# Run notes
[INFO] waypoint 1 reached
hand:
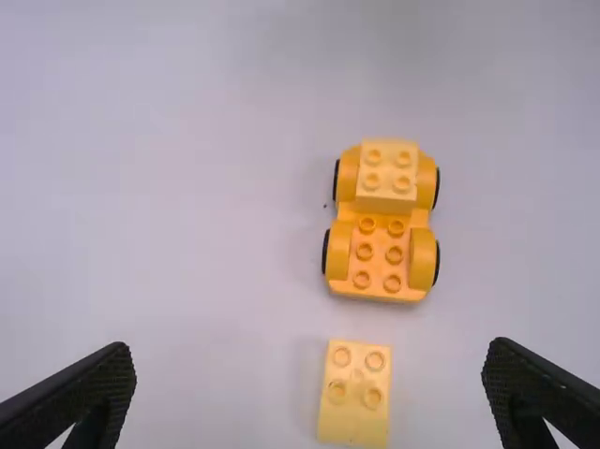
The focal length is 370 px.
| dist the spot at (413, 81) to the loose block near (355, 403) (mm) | 230 |
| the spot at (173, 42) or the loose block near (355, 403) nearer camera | loose block near (355, 403) |
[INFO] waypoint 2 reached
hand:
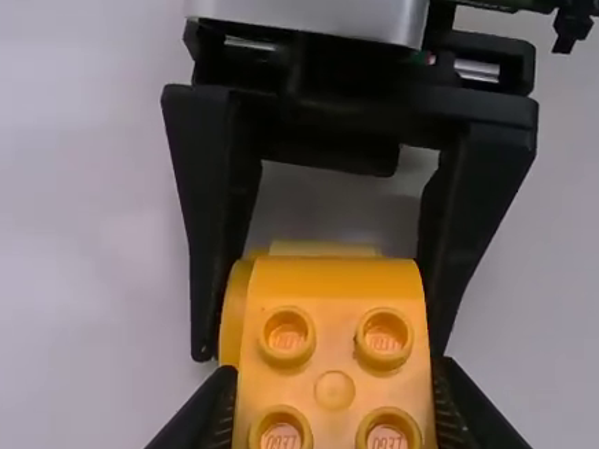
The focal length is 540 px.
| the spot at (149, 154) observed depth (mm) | 227 |
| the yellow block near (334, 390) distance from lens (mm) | 87 |
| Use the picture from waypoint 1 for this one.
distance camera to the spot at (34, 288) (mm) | 229 |
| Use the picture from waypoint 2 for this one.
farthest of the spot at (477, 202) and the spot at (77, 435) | spot at (77, 435) |
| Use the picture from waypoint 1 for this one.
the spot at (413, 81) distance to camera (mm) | 278 |
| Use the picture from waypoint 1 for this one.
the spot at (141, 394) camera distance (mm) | 197 |
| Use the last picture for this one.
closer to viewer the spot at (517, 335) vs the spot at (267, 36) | spot at (267, 36) |
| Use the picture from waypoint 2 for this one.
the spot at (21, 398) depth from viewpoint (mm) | 173 |
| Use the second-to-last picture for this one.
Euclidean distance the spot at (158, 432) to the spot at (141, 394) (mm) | 22 |
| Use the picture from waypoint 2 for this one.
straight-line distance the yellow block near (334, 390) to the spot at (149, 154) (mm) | 166 |
